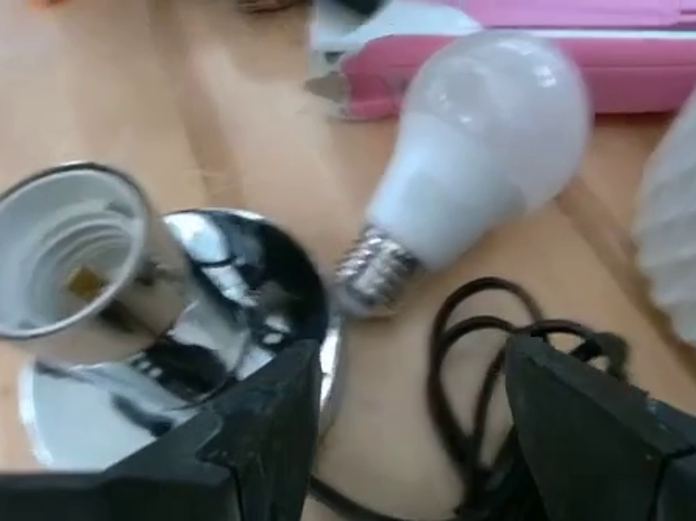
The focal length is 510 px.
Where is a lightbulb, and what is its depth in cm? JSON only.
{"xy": [495, 119], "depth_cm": 14.2}
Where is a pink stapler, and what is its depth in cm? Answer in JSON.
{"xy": [643, 44], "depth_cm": 17.1}
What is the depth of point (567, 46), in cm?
17.4
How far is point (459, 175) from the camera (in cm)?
14.4
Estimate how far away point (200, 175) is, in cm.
20.5
